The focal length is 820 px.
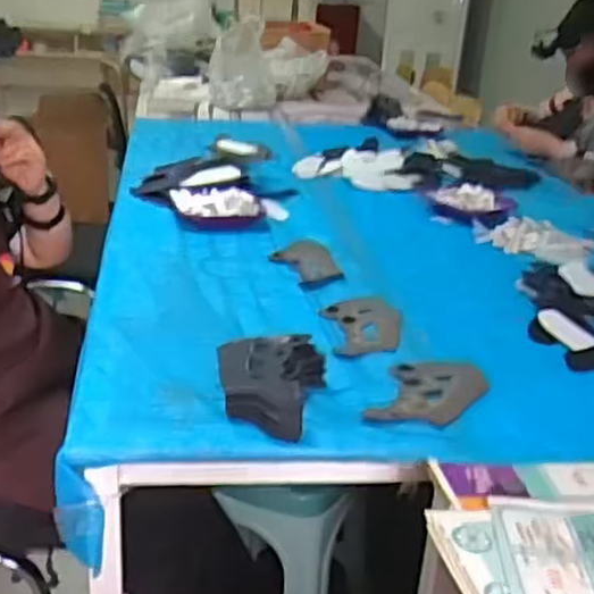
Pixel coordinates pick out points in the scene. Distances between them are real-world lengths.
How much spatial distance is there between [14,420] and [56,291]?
1.040 m

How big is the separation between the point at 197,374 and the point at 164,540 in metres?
0.331

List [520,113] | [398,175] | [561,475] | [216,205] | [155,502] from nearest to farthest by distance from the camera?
[561,475], [155,502], [216,205], [398,175], [520,113]

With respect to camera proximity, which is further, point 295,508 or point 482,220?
point 482,220

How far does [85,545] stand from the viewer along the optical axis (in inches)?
37.04

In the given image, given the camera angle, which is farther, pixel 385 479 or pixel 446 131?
pixel 446 131

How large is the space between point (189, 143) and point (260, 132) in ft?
0.777

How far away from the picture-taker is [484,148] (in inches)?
88.04

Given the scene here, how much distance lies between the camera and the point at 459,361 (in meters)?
1.096

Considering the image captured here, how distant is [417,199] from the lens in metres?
1.774

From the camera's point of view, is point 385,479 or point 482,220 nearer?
point 385,479

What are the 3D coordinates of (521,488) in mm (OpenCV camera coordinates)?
(240, 205, 879)

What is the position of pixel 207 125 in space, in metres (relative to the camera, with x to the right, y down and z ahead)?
(-0.260, -0.496, 2.397)

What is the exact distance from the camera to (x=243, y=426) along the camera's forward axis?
3.131 feet

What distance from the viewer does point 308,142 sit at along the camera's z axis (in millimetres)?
2383

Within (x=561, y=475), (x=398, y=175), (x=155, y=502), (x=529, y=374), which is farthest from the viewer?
(x=398, y=175)

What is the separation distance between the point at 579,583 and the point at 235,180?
3.812 feet

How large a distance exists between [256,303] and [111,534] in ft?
1.528

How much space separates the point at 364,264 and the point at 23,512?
687 mm

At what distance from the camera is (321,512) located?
1.343 m

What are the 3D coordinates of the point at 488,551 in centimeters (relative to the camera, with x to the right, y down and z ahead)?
(18.0, 23.9, 77.0)

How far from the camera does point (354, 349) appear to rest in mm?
1150

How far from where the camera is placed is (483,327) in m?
1.217
